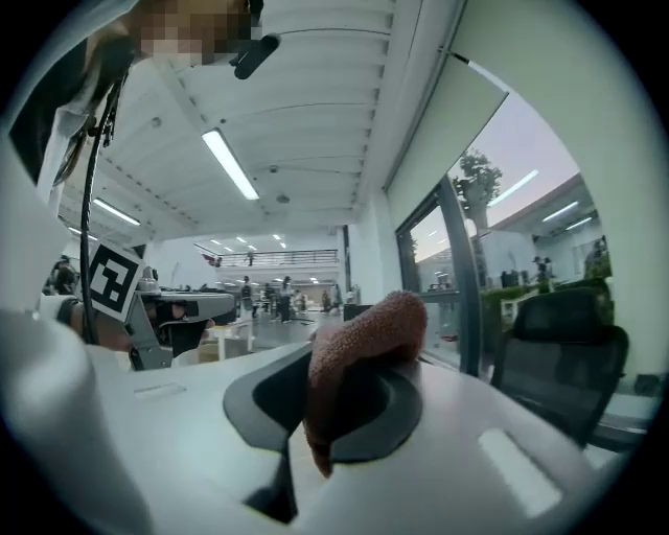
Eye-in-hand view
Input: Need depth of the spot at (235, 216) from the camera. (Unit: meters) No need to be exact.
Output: About 3.1 metres
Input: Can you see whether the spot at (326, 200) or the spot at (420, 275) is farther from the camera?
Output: The spot at (326, 200)
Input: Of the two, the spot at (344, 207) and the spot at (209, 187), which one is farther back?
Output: The spot at (344, 207)
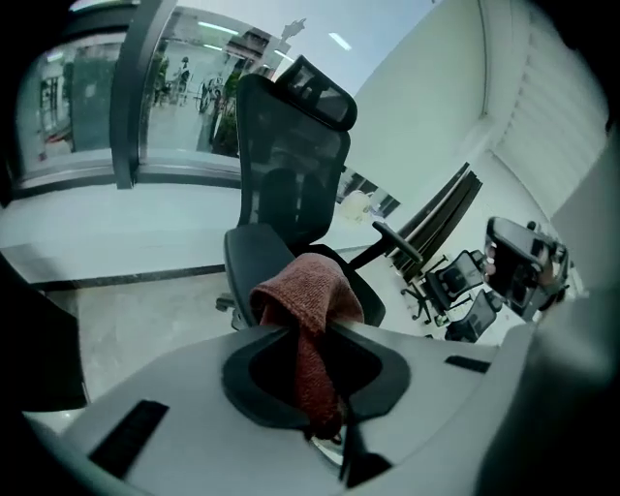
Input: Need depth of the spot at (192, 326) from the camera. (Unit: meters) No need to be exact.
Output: About 0.6 metres
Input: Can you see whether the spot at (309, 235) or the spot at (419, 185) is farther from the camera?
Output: The spot at (419, 185)
